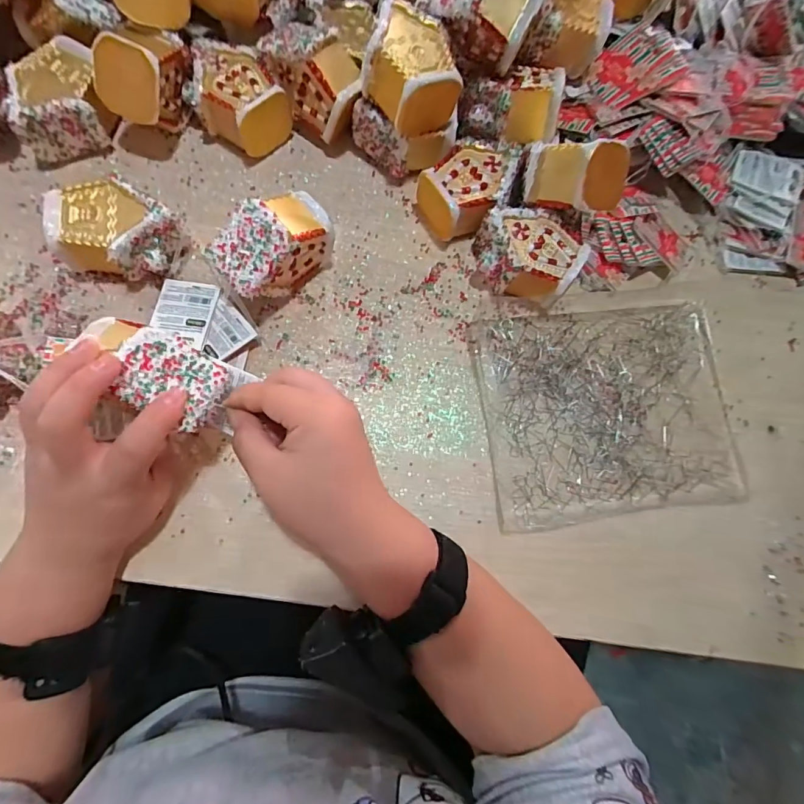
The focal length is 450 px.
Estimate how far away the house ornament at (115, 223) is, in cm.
32.9
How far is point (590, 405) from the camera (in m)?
0.354
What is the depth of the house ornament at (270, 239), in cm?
33.3
